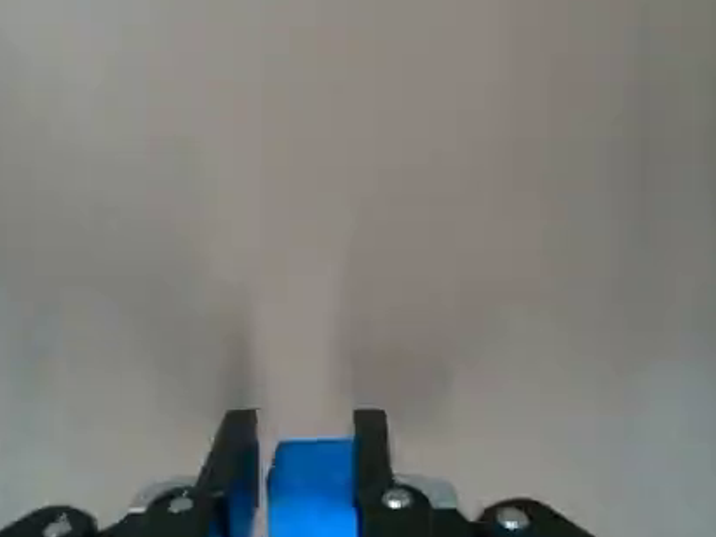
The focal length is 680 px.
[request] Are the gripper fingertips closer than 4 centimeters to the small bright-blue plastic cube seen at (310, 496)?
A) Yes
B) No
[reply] A
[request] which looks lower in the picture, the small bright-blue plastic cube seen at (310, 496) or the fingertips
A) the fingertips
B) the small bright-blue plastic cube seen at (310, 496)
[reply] B
